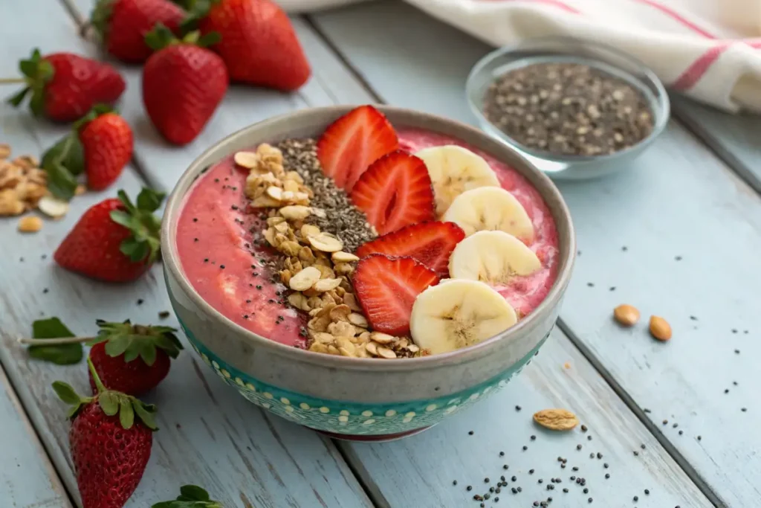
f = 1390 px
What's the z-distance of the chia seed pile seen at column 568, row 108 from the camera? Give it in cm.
59.6 centimetres

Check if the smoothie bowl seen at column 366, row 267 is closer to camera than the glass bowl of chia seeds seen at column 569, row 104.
Yes

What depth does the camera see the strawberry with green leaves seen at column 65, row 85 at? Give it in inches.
23.1 inches

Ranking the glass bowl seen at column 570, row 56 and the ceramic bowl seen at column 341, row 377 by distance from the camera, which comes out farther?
The glass bowl

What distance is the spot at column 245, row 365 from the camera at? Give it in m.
0.448 metres

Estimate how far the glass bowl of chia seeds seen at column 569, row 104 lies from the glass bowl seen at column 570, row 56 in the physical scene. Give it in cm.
4.1 centimetres

